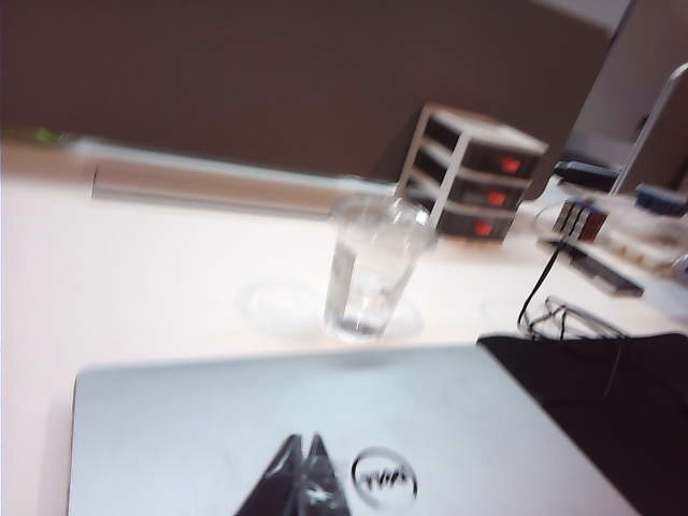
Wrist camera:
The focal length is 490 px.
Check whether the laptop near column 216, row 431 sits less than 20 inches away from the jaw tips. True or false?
True
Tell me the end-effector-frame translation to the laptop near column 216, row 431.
2.8 inches to the left, 5.6 inches down and 5.2 inches forward
